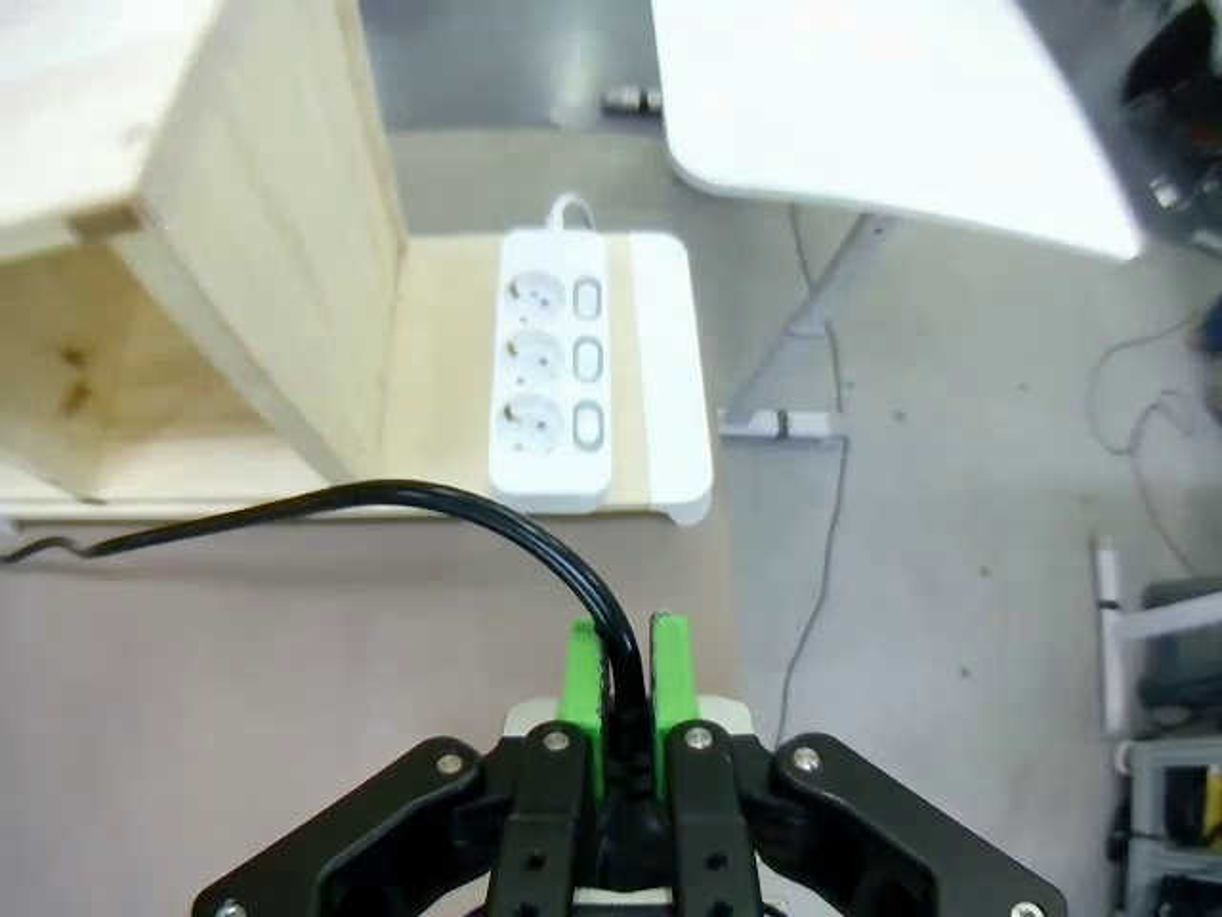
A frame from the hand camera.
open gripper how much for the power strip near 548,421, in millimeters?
67 mm

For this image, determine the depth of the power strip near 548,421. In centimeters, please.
Depth: 38.6 cm.

